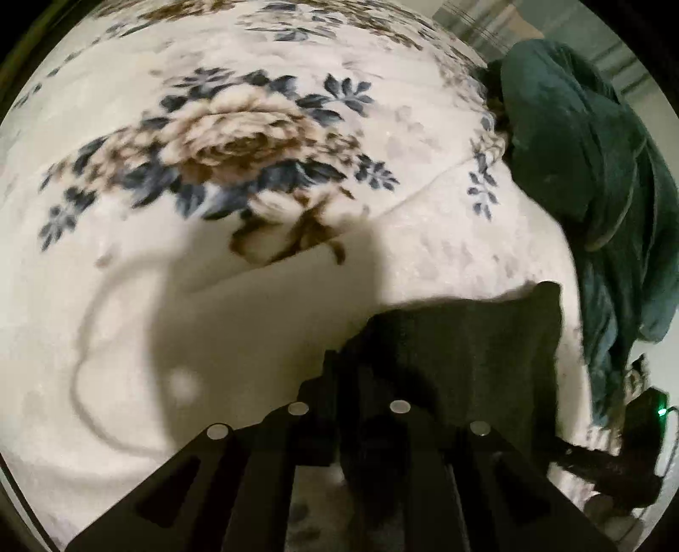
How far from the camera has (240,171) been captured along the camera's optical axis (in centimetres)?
12.8

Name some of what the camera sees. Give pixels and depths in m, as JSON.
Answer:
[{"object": "small dark olive garment", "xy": [467, 339], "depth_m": 0.165}, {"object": "white floral blanket", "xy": [211, 297], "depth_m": 0.107}]

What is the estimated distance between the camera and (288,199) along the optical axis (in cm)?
13.6

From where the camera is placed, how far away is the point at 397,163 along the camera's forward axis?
179mm

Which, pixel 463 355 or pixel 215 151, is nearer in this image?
pixel 215 151

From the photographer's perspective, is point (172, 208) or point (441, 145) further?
point (441, 145)

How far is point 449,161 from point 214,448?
0.262m

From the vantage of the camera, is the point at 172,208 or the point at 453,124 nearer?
the point at 172,208

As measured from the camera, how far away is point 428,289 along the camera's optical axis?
158mm

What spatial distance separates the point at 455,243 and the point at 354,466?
16.4 centimetres

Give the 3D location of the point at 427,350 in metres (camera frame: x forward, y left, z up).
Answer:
(0.148, -0.053, -0.037)

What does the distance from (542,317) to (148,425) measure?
30.8 centimetres

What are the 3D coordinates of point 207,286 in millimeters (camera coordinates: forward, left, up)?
(108, 60, 1)

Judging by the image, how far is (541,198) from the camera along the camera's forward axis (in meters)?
0.261

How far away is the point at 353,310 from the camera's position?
13.5 centimetres

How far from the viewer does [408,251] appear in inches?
6.29

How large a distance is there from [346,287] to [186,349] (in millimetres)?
85

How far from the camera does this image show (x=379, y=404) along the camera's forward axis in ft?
0.284
